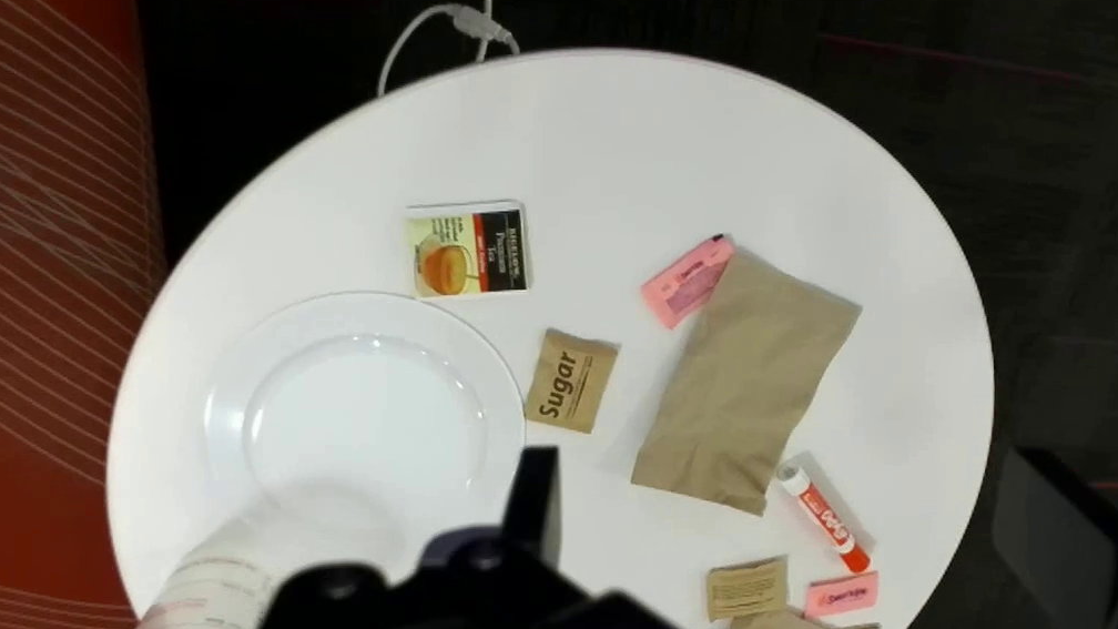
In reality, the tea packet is 2.4 inches wide.
